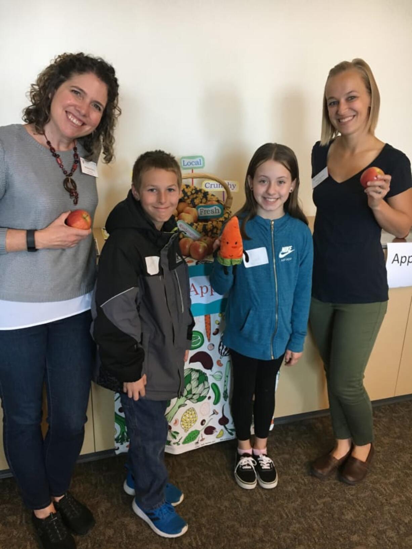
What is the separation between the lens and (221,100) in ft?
6.69

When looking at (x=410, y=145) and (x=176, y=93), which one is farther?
(x=410, y=145)

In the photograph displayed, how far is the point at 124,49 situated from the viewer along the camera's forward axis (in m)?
1.83

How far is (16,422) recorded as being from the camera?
1.24 meters

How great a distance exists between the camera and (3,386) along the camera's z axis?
1203mm

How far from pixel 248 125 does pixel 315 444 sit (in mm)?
1542

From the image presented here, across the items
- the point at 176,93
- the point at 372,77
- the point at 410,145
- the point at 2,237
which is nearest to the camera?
the point at 2,237

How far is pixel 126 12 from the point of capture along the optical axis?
70.4 inches

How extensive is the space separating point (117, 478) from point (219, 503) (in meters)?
0.42

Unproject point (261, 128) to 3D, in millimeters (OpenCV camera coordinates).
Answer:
(280, -734, 2148)

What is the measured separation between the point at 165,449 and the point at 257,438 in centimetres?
37

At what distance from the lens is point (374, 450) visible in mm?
1884

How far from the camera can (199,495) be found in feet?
5.35

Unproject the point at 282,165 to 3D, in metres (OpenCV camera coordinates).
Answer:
(0.25, -0.36, 1.40)

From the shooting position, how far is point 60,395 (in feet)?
4.21

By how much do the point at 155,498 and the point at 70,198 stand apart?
1015 millimetres

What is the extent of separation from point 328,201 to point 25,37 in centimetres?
134

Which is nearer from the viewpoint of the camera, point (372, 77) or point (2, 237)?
point (2, 237)

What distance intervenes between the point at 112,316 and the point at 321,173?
90cm

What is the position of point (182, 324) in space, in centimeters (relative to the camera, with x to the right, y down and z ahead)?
(-7, 16, 137)

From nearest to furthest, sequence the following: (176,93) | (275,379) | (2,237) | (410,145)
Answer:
(2,237)
(275,379)
(176,93)
(410,145)

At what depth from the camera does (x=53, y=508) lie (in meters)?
1.39

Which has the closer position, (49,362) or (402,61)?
(49,362)
